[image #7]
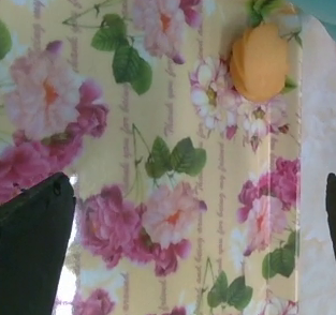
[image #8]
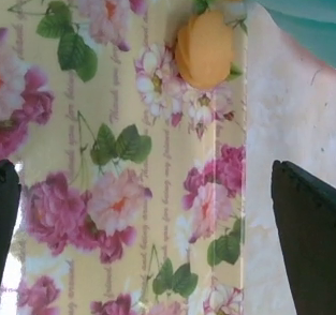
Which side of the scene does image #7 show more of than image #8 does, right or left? left
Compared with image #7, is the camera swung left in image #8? no
